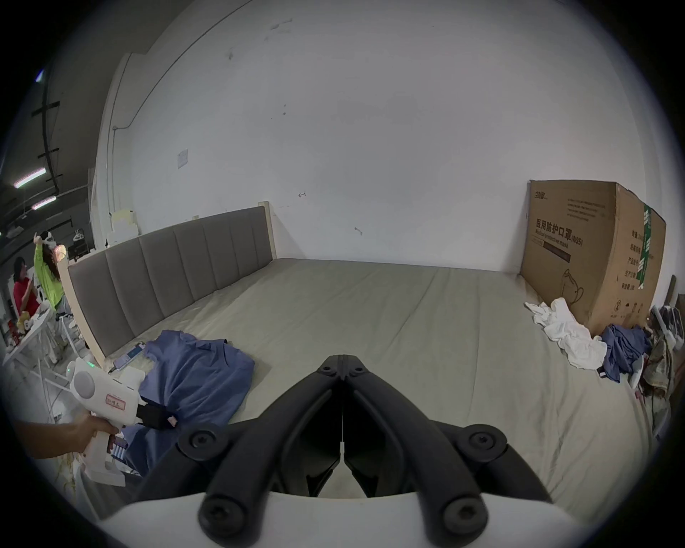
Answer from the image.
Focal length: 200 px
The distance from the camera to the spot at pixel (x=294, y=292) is 31 inches.
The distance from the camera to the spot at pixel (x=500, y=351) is 15 inches.
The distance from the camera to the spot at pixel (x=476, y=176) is 30 inches.
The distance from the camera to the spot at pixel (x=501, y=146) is 26 inches.
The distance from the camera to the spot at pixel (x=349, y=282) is 34 inches.
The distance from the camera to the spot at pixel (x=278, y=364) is 17 inches.
